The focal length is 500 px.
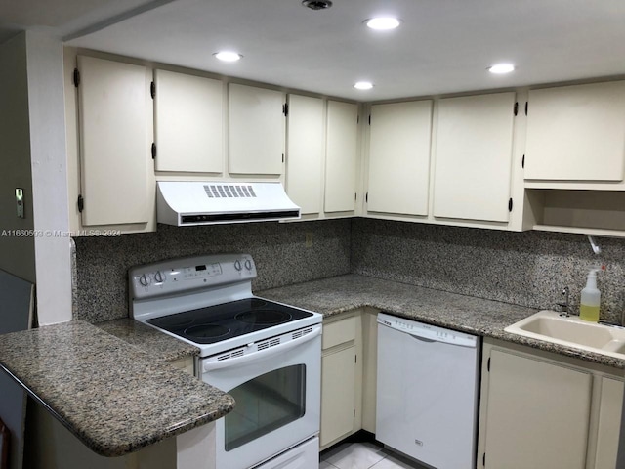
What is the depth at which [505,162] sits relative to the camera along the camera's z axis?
2.64 metres

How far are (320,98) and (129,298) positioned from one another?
1560 millimetres

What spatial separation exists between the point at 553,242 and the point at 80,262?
2.46m

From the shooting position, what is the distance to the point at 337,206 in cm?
317

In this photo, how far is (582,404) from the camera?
2152 mm

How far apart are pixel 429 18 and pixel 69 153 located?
4.82 feet

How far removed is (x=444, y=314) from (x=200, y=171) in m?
1.48

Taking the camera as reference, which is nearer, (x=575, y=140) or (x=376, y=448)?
(x=575, y=140)

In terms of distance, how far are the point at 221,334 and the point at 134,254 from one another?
25.4 inches

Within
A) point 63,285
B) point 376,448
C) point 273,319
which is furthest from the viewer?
point 376,448

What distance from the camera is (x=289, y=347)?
2441 mm

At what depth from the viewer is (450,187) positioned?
9.39ft

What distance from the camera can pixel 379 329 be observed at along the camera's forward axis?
288 centimetres

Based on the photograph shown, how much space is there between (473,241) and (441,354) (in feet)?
2.74

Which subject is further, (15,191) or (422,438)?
(422,438)

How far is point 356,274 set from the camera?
3740 millimetres

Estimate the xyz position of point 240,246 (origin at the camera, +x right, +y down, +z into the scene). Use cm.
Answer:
(-43, 7, 302)

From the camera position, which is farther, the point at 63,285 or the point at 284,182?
the point at 284,182

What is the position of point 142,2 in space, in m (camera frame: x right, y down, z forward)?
(-0.52, -0.70, 1.51)

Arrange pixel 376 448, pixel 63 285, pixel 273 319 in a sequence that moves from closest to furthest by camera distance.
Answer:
1. pixel 63 285
2. pixel 273 319
3. pixel 376 448

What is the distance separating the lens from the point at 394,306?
2.82m

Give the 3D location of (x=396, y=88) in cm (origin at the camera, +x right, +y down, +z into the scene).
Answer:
(46, -79, 272)

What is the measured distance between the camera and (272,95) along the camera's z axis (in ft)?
8.86
